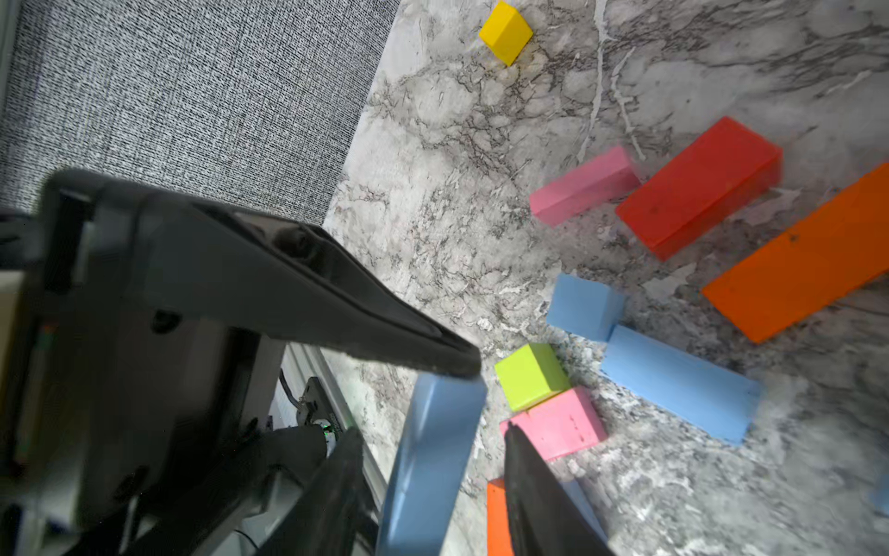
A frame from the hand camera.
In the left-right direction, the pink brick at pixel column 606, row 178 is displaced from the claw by 4 inches right.
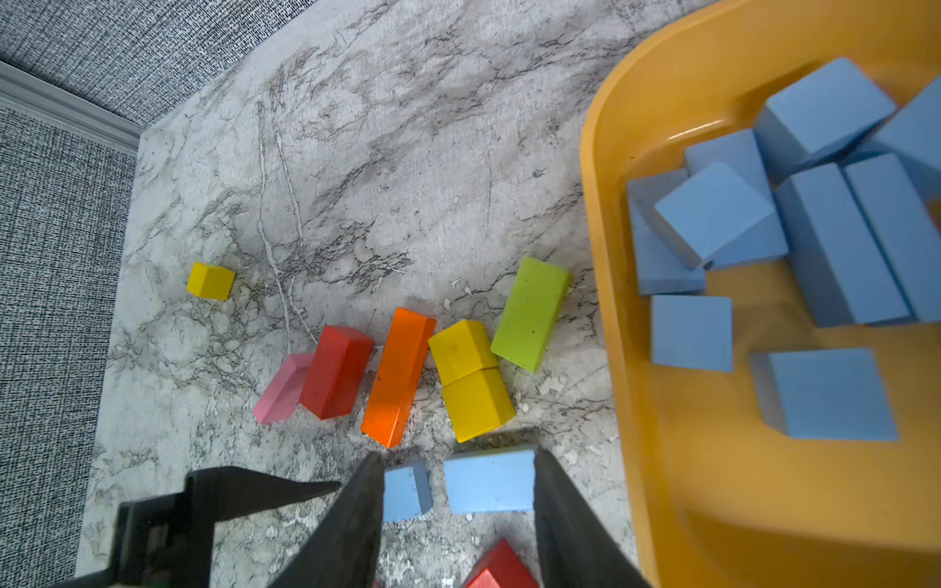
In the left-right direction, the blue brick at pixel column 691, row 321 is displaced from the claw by 4 inches right.
